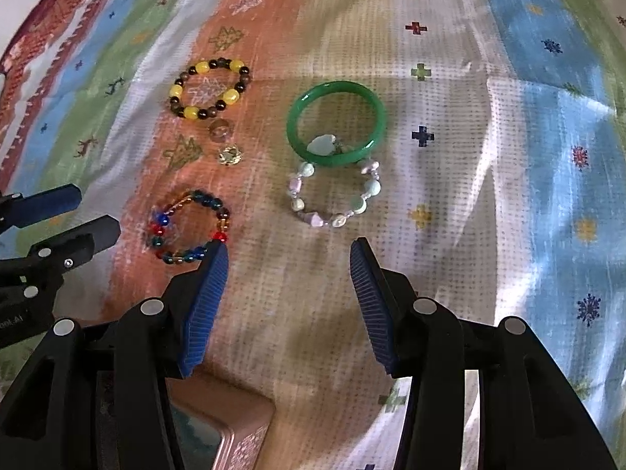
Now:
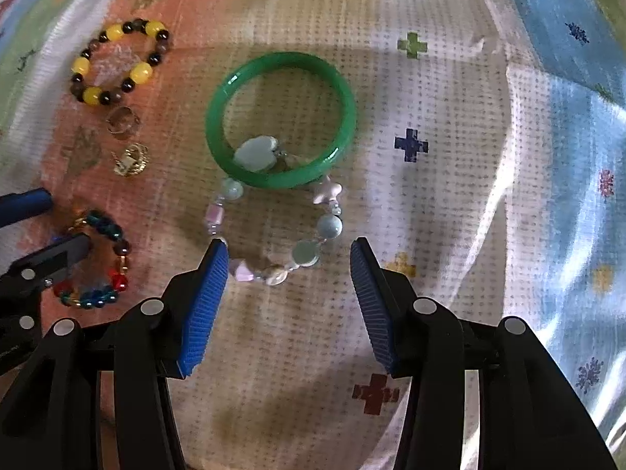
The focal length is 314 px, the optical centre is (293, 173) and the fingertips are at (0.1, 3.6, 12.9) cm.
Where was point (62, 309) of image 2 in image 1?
[162, 267]
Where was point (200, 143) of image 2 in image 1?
[281, 143]
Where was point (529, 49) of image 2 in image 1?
[506, 64]
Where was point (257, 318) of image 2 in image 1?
[325, 254]
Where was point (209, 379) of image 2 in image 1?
[287, 305]
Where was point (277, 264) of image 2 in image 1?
[339, 212]
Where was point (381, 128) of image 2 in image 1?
[402, 126]
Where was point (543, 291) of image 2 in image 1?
[531, 234]
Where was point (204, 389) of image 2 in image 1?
[282, 315]
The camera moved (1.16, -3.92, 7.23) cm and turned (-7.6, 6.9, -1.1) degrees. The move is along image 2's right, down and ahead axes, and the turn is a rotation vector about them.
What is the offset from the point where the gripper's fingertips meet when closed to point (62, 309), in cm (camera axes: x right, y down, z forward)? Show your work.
Same point in image 1: (162, 267)
Lens distortion: too large to triangulate
Depth ~ 13.6 cm
Right of the camera ~ -13.8 cm
Down from the camera ~ 8.1 cm
Offset = (right, down, depth) - fingertips = (-13.8, 8.1, 13.6) - (0.1, 3.6, 12.9) = (-13.9, 4.5, 0.7) cm
Between the fingers? no
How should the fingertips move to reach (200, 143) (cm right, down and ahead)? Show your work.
Same point in image 1: (281, 143)
Lens distortion: small
Without the rotation = (281, 143) rotated by (7.6, -6.9, 1.1) degrees = (243, 99)
Disparity in y = 99 - 143 = -44 px
Pixels from centre = 99 - 173 = -74 px
Depth = (focal length * move down - pixels from centre * move ahead) / disparity = (314 * (-3.92) - (-74) * 7.23) / (-44) = (-1230.88 - (-535.02)) / (-44) = -695.86 / (-44) = 15.8 cm
Right of the camera ~ -4.8 cm
Down from the camera ~ -1.6 cm
Offset = (right, down, depth) - fingertips = (-4.8, -1.6, 15.8) - (0.1, 3.6, 12.9) = (-4.9, -5.2, 2.9) cm
Between the fingers? no
